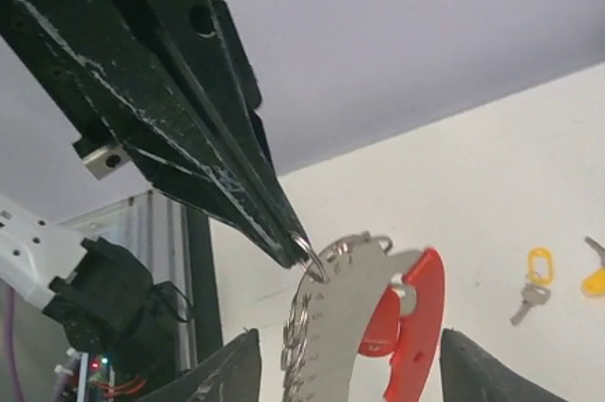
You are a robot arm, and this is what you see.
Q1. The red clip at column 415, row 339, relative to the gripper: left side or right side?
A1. right

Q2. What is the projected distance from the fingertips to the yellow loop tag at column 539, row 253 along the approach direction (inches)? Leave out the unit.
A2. 11

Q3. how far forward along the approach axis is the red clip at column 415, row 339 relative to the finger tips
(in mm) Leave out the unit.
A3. 41

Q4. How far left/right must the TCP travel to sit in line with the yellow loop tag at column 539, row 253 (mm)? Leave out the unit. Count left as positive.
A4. -193

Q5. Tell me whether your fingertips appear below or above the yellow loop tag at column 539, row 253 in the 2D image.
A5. below

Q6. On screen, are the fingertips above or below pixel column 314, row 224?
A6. below

